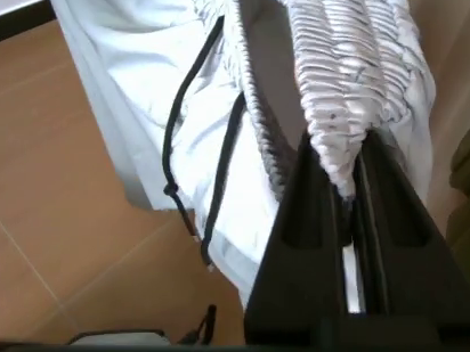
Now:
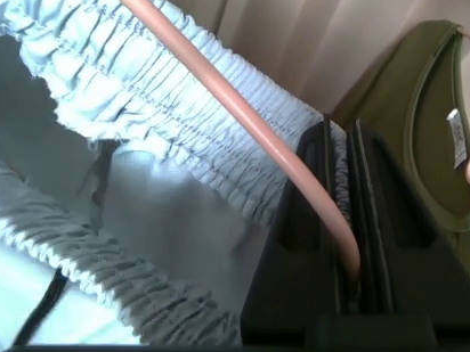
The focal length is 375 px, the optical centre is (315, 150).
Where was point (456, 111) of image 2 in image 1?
out of view
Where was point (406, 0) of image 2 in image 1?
out of view
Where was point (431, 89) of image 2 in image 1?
out of view
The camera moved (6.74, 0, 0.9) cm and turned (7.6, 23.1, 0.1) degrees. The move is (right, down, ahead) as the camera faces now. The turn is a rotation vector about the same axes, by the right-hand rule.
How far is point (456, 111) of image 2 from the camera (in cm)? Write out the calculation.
Same point in image 1: out of view, so can't triangulate
Depth by eye ~ 36.5 cm
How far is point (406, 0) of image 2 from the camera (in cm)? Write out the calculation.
Same point in image 1: out of view, so can't triangulate
Depth by eye ~ 56.8 cm
